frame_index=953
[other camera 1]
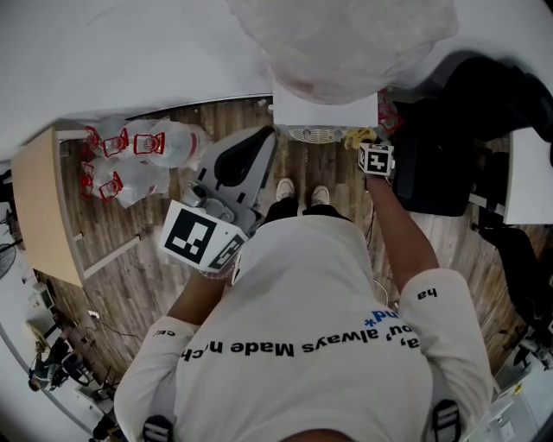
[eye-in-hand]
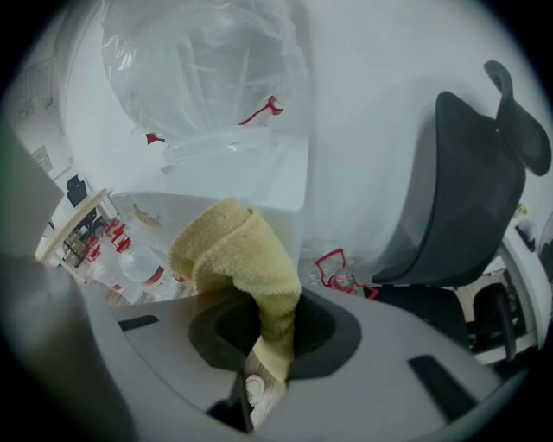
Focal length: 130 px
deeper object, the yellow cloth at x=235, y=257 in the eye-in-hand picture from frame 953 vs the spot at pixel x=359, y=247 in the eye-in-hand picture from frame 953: the spot at pixel x=359, y=247 in the eye-in-hand picture from frame 953
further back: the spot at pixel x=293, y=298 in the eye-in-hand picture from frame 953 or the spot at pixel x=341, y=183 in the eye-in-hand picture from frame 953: the spot at pixel x=341, y=183 in the eye-in-hand picture from frame 953
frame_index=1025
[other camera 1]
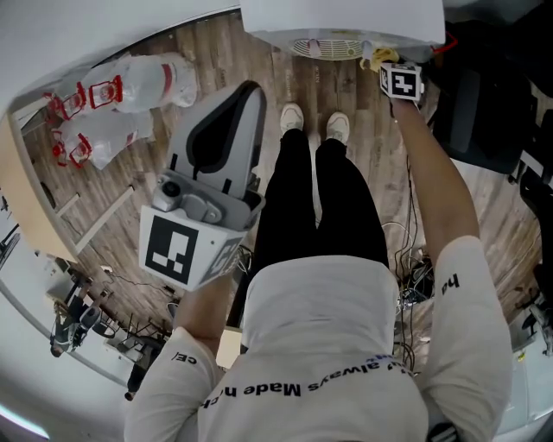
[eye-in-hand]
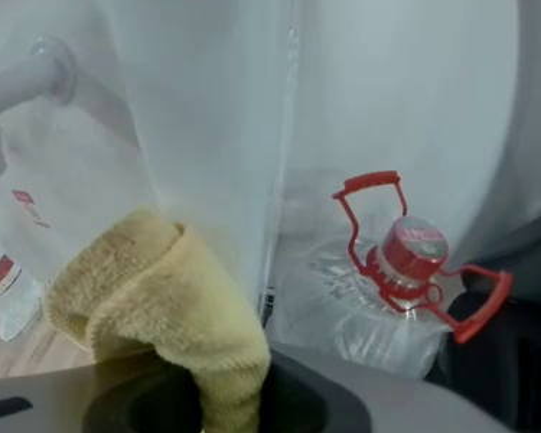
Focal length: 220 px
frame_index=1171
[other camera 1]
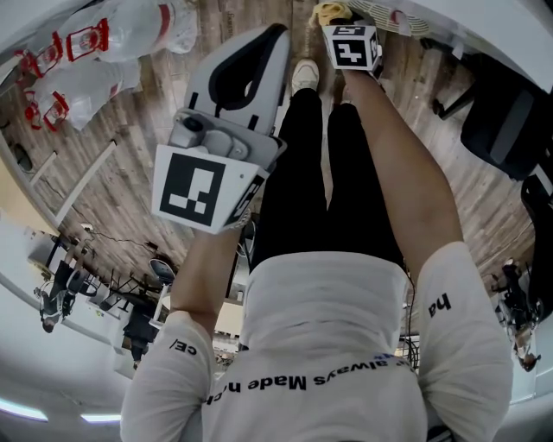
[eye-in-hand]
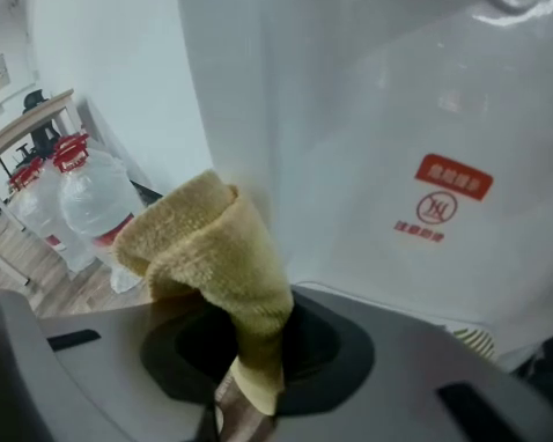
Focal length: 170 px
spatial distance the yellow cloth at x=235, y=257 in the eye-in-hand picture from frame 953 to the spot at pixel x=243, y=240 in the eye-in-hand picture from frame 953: 0.011m
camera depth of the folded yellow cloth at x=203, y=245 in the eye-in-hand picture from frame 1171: 0.068m
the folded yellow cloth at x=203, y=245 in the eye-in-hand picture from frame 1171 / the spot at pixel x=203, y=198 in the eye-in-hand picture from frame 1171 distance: 0.020m
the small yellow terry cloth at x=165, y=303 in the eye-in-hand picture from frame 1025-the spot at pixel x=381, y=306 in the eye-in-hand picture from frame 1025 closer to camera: the small yellow terry cloth at x=165, y=303 in the eye-in-hand picture from frame 1025
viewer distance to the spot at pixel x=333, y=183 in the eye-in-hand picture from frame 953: 0.312m
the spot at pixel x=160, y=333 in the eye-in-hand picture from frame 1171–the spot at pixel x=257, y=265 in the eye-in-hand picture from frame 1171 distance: 0.049m
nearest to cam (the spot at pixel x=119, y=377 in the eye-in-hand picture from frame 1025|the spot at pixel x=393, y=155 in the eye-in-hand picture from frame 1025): the spot at pixel x=119, y=377 in the eye-in-hand picture from frame 1025
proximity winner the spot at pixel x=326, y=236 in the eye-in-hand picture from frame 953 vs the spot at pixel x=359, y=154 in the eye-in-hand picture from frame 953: the spot at pixel x=359, y=154 in the eye-in-hand picture from frame 953
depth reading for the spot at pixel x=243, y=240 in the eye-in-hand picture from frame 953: 0.071m
